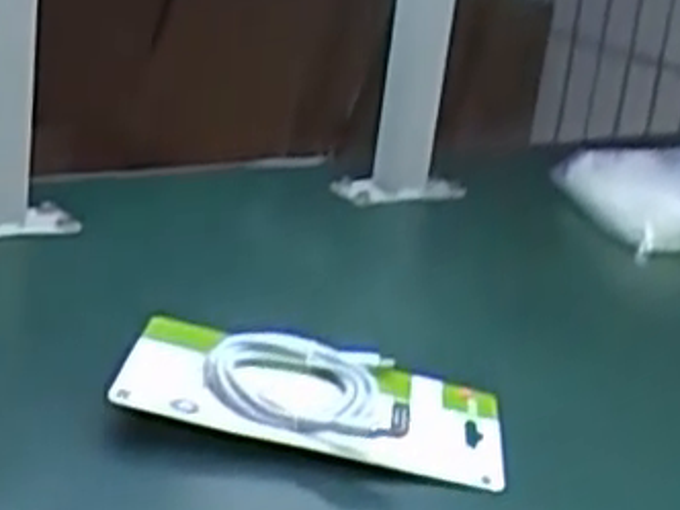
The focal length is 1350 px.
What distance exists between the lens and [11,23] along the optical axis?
0.687 meters

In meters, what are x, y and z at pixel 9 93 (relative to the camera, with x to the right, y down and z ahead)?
(-0.179, -0.088, 0.743)

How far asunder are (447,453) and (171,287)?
27.7 cm

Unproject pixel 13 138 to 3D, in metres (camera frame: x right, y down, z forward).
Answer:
(-0.186, -0.067, 0.782)

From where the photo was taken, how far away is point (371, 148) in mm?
946

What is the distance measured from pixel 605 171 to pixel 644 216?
0.075 m

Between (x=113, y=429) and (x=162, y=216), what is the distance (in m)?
0.273

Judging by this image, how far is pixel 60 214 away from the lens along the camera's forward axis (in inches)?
32.99

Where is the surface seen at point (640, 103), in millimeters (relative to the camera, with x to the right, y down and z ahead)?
(390, -197, 1729)

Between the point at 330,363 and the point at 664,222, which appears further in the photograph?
the point at 664,222

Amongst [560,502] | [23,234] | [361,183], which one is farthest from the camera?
[361,183]

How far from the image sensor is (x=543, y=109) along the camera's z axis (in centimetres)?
181.0

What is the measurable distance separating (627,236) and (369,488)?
1.179ft

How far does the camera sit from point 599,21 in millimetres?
1784

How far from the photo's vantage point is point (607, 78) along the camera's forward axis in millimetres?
1758

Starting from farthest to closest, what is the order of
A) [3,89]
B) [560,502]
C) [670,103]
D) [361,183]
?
[670,103] → [361,183] → [3,89] → [560,502]

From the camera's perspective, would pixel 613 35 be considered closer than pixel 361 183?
No

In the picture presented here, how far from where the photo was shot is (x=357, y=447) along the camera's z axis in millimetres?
587

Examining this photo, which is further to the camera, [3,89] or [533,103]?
[533,103]

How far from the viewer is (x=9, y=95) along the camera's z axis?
2.442ft

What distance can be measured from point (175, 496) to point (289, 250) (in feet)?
0.879

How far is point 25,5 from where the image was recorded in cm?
67.9

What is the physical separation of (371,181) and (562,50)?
3.102 ft
